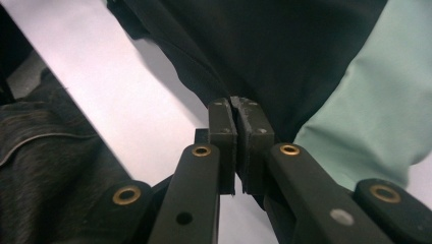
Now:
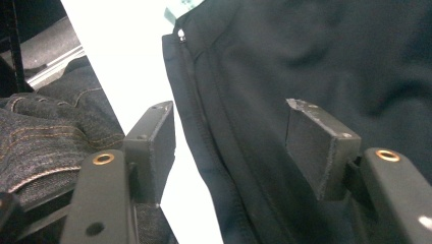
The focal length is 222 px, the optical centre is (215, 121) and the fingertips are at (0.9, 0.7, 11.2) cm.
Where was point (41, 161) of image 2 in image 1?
[24, 133]
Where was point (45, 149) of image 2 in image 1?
[26, 126]
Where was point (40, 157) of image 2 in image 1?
[23, 131]
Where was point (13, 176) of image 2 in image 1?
[8, 146]
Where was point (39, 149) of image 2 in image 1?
[22, 127]
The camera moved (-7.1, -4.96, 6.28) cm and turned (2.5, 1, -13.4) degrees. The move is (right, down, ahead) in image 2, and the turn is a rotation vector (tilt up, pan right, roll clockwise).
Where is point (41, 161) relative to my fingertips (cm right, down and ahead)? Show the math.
Same point in image 1: (24, 133)
Lens distortion: small
Without the rotation = (24, 133) rotated by (-2.5, -1, 13.4) degrees = (19, 97)
Shift in y = 97 - 161 = -64 px
Pixels from centre = 97 - 121 = -24 px
Depth = (focal length * move down - pixels from centre * move ahead) / shift = (222 * (-4.96) - (-24) * 6.28) / (-64) = (-1101.12 - (-150.72)) / (-64) = -950.4 / (-64) = 14.8 cm
Right of the camera = (x - centre x) * depth / focal length = (41 - 215) * 14.8 / 222 = -11.6 cm
Down from the camera = (y - centre y) * depth / focal length = (161 - 121) * 14.8 / 222 = 2.7 cm
Offset = (right, down, depth) - fingertips = (-11.6, 2.7, 14.8) - (0.9, 0.7, 11.2) = (-12.5, 2.0, 3.6) cm
Between the fingers? no
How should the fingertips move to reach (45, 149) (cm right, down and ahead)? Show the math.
Same point in image 1: (26, 126)
Lens distortion: small
Without the rotation = (26, 126) rotated by (-2.5, -1, 13.4) degrees = (23, 91)
Shift in y = 91 - 149 = -58 px
Pixels from centre = 91 - 121 = -30 px
Depth = (focal length * move down - pixels from centre * move ahead) / shift = (222 * (-4.96) - (-30) * 6.28) / (-58) = (-1101.12 - (-188.4)) / (-58) = -912.72 / (-58) = 15.7 cm
Right of the camera ≈ -12.2 cm
Down from the camera ≈ 2.0 cm
Offset = (right, down, depth) - fingertips = (-12.2, 2.0, 15.7) - (0.9, 0.7, 11.2) = (-13.1, 1.3, 4.5) cm
Between the fingers? no
